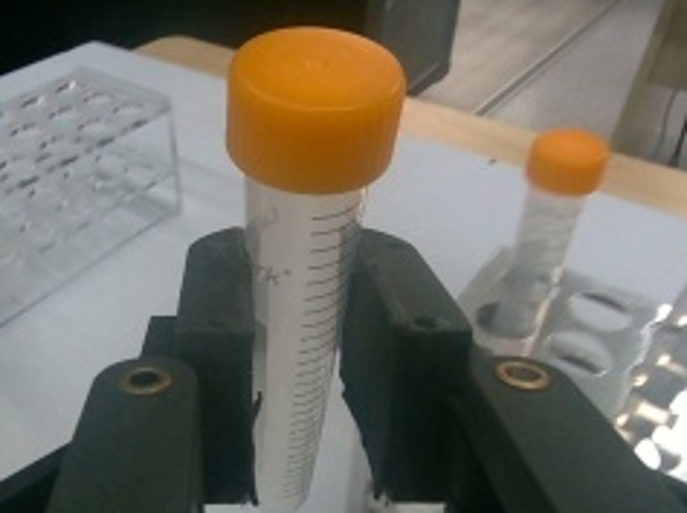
Input: What's the actual width across the orange screw cap at (569, 152)? Roughly is fine. Tell me briefly.
Output: 2 centimetres or so.
Input: The orange-capped tube at (314, 79) — depth? Roughly is fine. Answer in a sentence.
Output: It's 7 centimetres away.
Input: What distance is there between the orange screw cap at (569, 152) and the orange-capped tube at (314, 79)? Roughly is fine. Tell me briefly.
Output: Best guess: 14 centimetres.
